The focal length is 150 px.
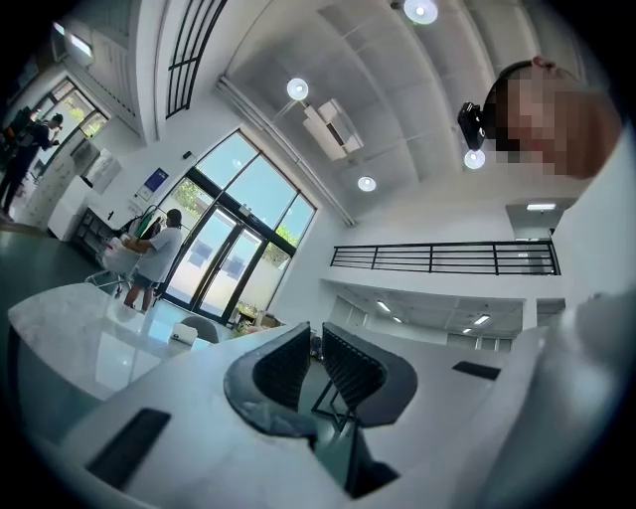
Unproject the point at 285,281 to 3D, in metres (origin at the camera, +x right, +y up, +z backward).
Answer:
(-0.834, -0.767, -3.944)

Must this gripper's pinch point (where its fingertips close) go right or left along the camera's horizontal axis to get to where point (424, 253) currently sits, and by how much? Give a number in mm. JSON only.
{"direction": "right", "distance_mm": 2620}

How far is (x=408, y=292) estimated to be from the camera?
3014 mm

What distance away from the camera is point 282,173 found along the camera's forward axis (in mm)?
4045

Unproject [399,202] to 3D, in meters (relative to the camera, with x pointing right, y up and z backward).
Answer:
(2.689, 1.652, -4.408)

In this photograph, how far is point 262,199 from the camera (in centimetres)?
370.6

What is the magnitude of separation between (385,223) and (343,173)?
7.317 ft

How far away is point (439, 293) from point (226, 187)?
5.146m

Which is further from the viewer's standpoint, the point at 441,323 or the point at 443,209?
the point at 441,323

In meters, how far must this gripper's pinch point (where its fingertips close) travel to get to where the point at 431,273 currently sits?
3.699

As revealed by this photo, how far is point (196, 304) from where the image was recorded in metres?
2.605

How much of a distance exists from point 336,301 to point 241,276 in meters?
3.486

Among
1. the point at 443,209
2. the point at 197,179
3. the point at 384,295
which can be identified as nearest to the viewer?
the point at 197,179

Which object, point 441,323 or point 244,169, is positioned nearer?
point 244,169

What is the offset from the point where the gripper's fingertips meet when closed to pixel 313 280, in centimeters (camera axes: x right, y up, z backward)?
(-11.4, -80.2, -449.6)

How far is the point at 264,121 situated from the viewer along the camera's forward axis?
288.5cm

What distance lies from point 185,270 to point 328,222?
13.884 feet

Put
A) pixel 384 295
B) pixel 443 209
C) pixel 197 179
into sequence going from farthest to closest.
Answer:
pixel 384 295 > pixel 443 209 > pixel 197 179

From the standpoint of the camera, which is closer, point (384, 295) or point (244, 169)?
point (244, 169)

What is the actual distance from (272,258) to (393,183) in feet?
14.809

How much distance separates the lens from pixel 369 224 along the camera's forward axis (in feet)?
15.997

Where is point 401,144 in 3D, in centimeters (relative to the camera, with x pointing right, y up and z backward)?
(230.9, 295.5, -326.7)

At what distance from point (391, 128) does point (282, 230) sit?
403.9 cm

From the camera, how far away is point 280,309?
3.808m

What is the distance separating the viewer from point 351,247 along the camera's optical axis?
4.761 metres

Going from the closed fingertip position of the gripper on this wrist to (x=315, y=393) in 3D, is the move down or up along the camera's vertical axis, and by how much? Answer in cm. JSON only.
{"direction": "down", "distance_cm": 266.2}

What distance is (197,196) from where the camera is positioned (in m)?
2.604
